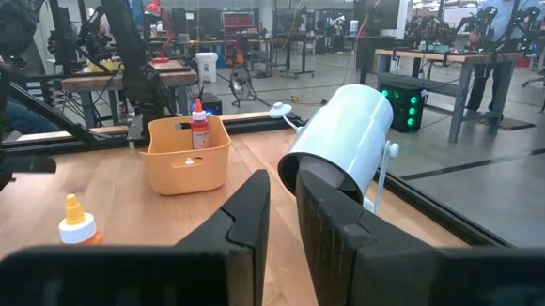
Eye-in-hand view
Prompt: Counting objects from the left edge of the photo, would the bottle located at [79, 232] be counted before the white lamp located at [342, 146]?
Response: Yes.

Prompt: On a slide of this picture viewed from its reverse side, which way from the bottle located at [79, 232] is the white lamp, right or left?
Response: Left.

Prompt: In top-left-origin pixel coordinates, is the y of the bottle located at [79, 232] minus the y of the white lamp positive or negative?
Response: Positive.

